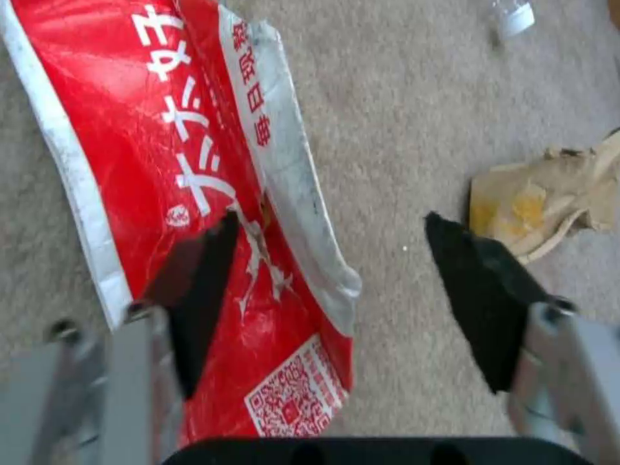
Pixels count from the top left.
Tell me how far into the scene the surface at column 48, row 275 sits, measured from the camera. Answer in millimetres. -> The surface at column 48, row 275 sits 139 millimetres from the camera.
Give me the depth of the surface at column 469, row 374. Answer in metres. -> The surface at column 469, row 374 is at a depth of 0.27 metres.
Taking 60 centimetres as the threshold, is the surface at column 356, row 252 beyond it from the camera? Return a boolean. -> false
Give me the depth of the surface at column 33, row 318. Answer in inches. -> The z-distance from the camera to the surface at column 33, row 318 is 5 inches.
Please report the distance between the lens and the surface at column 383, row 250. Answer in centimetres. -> The z-distance from the camera to the surface at column 383, row 250 is 24 centimetres.
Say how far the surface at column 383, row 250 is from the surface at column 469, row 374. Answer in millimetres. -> The estimated distance from the surface at column 469, row 374 to the surface at column 383, row 250 is 119 millimetres.
